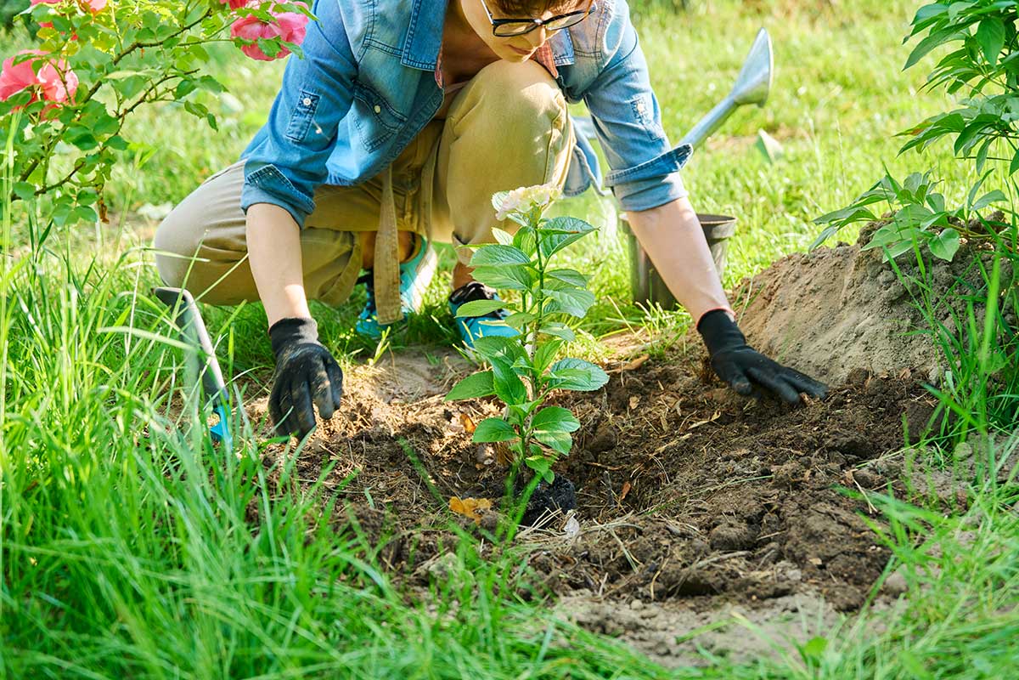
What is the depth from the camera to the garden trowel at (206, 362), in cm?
382.2
